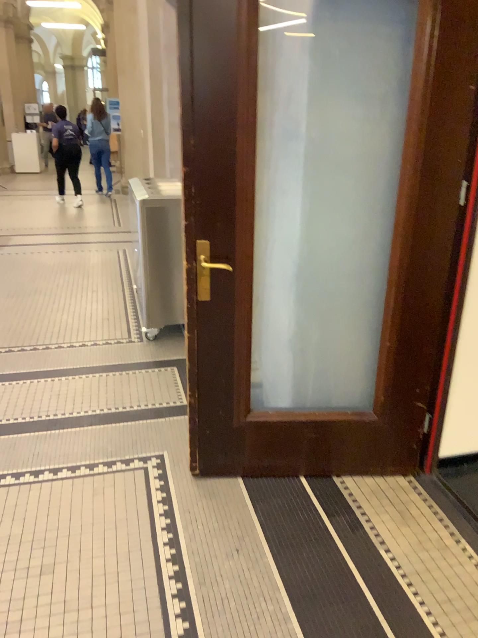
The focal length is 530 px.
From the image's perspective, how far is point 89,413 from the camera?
9.53 feet

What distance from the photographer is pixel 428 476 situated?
7.90ft

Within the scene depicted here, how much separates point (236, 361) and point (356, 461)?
2.44 ft

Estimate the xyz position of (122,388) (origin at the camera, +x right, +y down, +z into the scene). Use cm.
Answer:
(-71, 43, 319)

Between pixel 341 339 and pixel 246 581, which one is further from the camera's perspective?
pixel 341 339

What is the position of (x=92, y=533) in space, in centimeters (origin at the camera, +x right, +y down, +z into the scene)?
(-57, 84, 207)

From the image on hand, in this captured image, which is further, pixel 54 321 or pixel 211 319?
pixel 54 321

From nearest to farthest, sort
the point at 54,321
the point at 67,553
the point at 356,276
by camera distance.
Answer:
1. the point at 67,553
2. the point at 356,276
3. the point at 54,321

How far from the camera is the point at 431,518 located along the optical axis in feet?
7.13

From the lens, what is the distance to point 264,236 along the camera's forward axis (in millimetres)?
2621

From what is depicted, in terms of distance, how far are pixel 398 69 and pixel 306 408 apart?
150cm

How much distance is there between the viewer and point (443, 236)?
6.74 ft

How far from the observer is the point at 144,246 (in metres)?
3.56

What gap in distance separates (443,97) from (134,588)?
2007 mm

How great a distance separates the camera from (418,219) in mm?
1998

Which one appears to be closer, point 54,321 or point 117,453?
point 117,453

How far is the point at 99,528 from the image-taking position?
210cm

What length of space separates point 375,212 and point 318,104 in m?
0.49

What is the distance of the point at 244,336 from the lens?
2.14 metres

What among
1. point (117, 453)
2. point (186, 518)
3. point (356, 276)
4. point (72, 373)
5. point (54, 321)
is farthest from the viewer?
point (54, 321)

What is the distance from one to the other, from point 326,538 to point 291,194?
1406 mm

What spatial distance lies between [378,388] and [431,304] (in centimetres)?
41

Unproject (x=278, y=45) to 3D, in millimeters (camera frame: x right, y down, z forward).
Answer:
(162, -1137, 2229)
